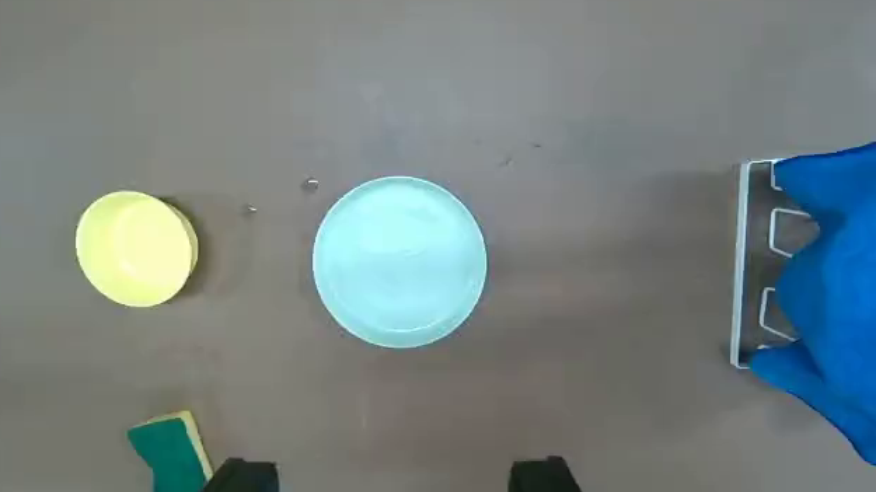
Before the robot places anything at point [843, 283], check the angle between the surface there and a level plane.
around 45 deg
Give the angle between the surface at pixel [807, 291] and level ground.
around 87 deg
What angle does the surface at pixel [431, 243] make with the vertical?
around 90 deg
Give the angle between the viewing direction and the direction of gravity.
around 7 deg
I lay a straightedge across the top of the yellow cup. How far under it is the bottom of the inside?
around 4 centimetres
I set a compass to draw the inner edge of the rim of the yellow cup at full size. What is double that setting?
around 11 centimetres
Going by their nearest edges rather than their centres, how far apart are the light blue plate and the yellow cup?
around 12 centimetres
